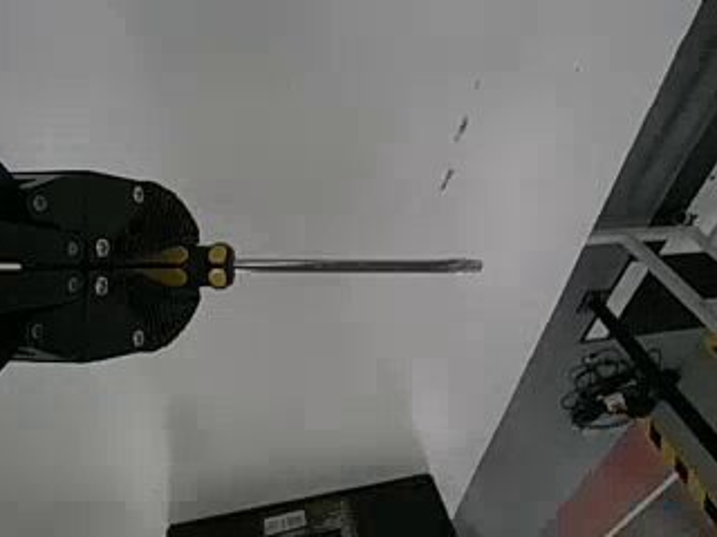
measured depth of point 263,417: 18.4 inches
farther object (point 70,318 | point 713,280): Point 713,280
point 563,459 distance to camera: 108.8 inches
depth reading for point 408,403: 20.1 inches
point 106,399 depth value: 15.6 inches
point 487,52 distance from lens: 11.0 inches
